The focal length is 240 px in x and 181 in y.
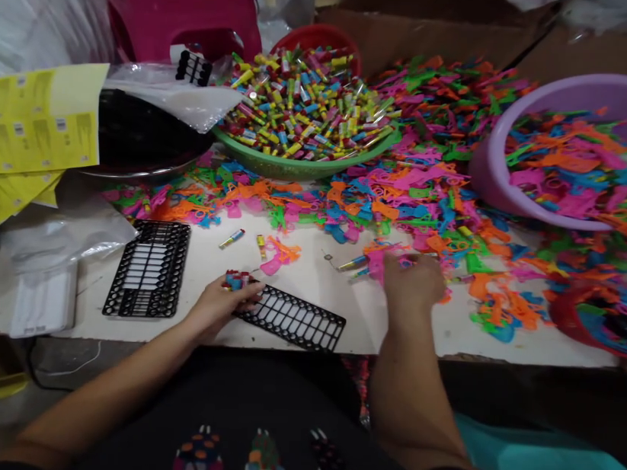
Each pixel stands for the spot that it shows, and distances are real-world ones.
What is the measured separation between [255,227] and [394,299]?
27.0cm

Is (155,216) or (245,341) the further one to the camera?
(155,216)

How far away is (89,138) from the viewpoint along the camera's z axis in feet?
0.917

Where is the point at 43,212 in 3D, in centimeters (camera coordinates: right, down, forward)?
(-50.0, -5.6, 34.6)

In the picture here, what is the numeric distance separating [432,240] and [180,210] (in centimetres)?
48.2

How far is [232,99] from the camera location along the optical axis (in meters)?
0.349

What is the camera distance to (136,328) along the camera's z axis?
30.6 centimetres

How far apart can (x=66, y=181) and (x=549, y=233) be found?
101.3cm

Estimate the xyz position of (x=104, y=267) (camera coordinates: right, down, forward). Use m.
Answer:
(-0.345, 0.071, 0.331)

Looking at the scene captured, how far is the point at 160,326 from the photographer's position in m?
0.320

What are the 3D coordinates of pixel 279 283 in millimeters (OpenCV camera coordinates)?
(-61, 110, 412)

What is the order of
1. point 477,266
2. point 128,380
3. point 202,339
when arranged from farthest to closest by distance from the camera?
1. point 477,266
2. point 202,339
3. point 128,380

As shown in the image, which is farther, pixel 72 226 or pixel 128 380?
pixel 72 226

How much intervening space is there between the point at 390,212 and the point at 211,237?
356 mm

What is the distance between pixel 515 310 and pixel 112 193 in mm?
778

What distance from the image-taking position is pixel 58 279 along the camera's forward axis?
281mm

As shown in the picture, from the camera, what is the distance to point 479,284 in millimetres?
531

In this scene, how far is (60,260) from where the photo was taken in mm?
294

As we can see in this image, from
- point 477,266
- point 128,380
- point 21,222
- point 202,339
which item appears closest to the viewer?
point 128,380

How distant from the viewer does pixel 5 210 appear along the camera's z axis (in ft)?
0.963

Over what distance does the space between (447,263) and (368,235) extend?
0.506ft

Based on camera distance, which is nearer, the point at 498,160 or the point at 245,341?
the point at 245,341

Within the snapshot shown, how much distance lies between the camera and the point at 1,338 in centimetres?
60.1
